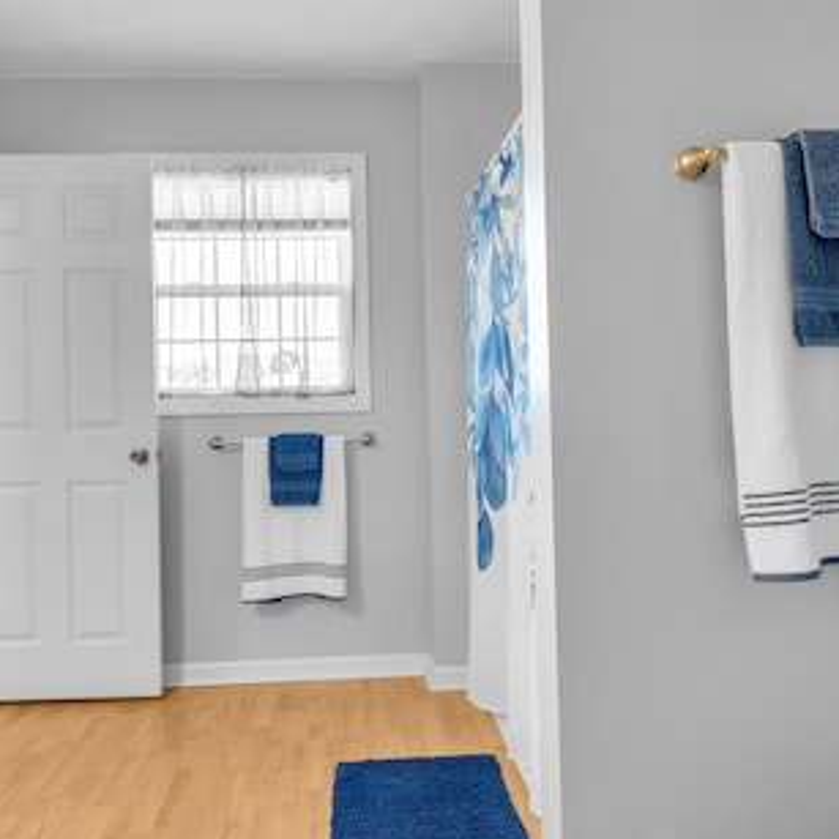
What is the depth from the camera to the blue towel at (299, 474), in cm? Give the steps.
Opposite edges: (295, 432), (295, 507)
True span parallel to the image plane ≈ 27.7 cm
Span in pixels = 507 − 432 = 75 px
Focal length ≈ 950 px
Depth = focal length × true span / span in pixels = 950 × 27.7 / 75 = 350.9 cm
